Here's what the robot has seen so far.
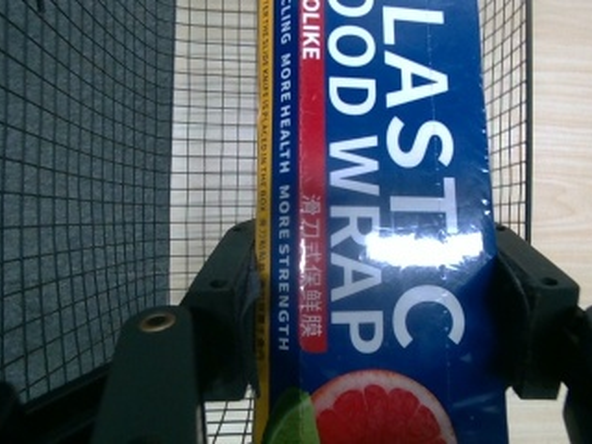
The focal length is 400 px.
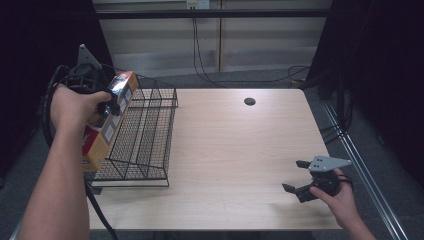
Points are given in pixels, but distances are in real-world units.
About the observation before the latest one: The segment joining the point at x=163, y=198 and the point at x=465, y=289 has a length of 92.8 cm.
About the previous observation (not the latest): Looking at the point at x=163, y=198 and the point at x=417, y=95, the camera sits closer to the point at x=417, y=95.
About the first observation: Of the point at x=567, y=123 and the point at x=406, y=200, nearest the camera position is the point at x=406, y=200.
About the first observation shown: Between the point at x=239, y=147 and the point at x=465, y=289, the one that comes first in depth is the point at x=465, y=289.
